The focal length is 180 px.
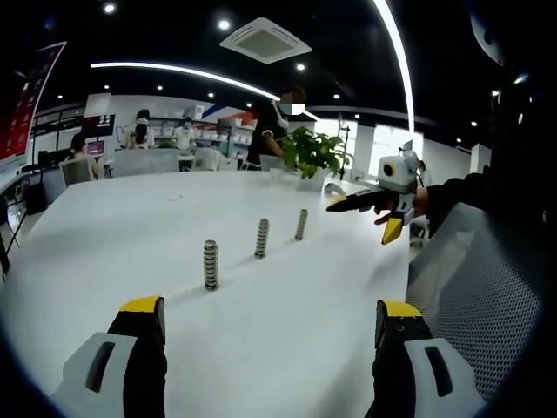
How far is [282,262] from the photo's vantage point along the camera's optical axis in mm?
268

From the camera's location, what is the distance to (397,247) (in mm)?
374

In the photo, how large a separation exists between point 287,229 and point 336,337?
0.875ft

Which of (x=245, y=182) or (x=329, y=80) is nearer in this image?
(x=245, y=182)

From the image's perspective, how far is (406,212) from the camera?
0.25m

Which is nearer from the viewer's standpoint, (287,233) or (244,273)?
(244,273)

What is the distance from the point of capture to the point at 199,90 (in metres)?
3.57

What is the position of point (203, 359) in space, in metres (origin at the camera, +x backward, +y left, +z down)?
(-0.106, 0.057, 0.113)

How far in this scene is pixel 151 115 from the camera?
124.61 inches

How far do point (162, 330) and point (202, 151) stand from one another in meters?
2.98

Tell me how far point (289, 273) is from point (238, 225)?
176mm

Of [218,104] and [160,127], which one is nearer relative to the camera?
[160,127]

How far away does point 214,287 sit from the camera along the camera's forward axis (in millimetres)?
191

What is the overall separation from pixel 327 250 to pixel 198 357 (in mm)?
273

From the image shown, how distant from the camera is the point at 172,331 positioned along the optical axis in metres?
0.12

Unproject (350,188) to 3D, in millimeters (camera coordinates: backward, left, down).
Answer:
(-1268, -546, -206)

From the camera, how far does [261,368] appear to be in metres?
0.11
